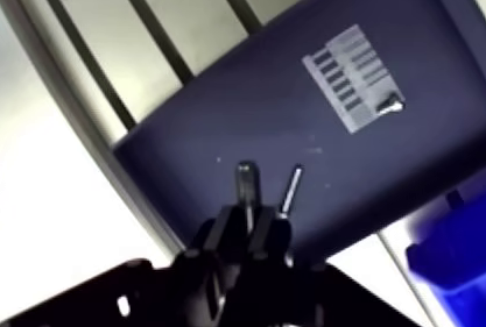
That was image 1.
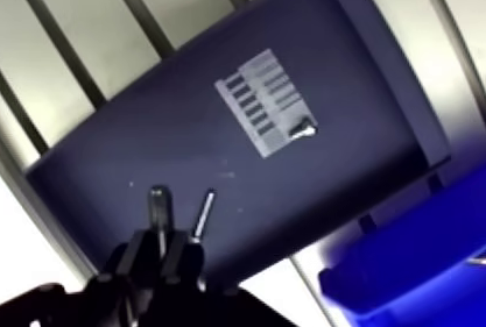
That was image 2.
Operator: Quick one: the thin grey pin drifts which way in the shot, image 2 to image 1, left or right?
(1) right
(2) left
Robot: 1
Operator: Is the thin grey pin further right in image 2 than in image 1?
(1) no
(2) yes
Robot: 1
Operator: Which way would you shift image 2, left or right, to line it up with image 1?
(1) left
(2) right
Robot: 2
